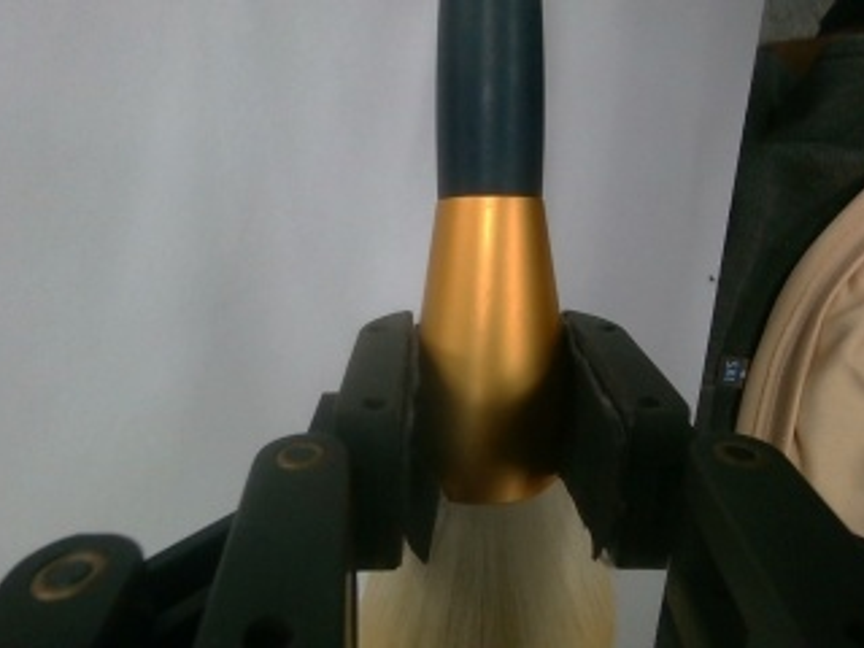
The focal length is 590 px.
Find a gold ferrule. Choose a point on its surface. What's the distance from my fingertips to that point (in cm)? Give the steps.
Where the fingertips would meet: pixel (482, 363), depth ≈ 11.4 cm
Gold ferrule: pixel (490, 317), depth ≈ 8.0 cm
Ahead = object depth − fingertip depth = 8.0 − 11.4 = -3.4 cm
Right of the fingertips ≈ -0.2 cm
Down from the fingertips ≈ -0.8 cm
Straight-line distance = √(ahead² + right² + down²) = √((-3.4)² + (-0.2)² + (-0.8)²) = 3.5 cm
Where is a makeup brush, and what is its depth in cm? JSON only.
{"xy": [508, 587], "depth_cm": 7.7}
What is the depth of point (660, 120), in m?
0.200
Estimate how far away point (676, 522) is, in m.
0.067
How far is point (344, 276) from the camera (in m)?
0.180
